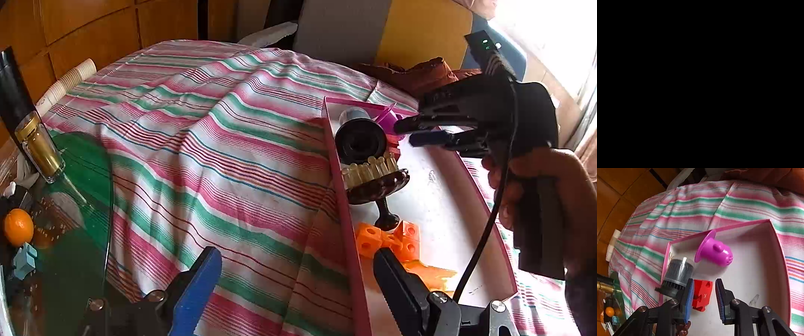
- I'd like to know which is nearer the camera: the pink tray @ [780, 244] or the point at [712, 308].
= pink tray @ [780, 244]
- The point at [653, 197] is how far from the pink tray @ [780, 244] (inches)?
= 25.0
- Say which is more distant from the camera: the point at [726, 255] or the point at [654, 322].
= point at [726, 255]
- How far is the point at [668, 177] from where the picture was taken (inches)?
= 35.5
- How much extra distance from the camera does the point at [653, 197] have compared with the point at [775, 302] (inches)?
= 16.1
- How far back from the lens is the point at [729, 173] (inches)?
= 9.6
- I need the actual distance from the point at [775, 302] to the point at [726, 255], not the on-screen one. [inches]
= 3.8
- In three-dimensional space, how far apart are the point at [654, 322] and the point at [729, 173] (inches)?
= 14.3
